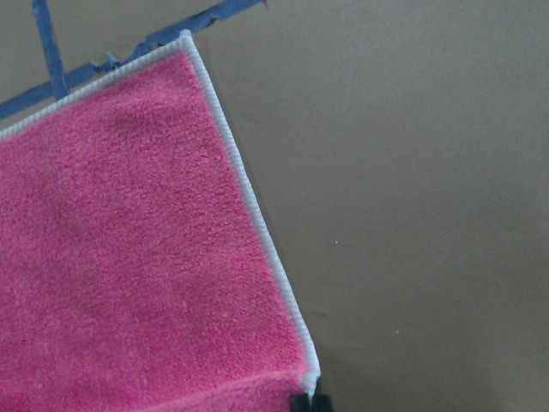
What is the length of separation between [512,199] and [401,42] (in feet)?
0.306

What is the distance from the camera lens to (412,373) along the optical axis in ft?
0.609

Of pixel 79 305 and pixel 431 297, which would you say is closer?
pixel 431 297

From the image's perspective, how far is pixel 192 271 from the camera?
0.685 ft

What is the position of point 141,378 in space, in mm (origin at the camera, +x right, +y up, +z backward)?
(-71, -92, -210)

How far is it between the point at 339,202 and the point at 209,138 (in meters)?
0.077

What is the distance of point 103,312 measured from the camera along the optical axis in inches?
8.56

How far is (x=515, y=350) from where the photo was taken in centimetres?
17.8

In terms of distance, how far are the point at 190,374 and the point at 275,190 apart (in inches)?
4.15

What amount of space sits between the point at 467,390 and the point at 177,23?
9.46 inches

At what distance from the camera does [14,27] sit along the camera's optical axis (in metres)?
0.250

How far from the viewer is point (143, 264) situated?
215 mm

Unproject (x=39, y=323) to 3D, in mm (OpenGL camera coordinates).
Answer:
(-134, -68, -226)

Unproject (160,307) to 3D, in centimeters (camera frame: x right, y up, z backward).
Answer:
(-6.1, -5.5, -21.1)

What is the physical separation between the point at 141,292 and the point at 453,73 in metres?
0.195

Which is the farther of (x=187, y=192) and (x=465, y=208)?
(x=187, y=192)

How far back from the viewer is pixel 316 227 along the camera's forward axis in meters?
0.200

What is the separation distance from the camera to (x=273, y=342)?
0.198m

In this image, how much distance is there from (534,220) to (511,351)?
6.0 cm

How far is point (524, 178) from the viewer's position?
0.599 feet
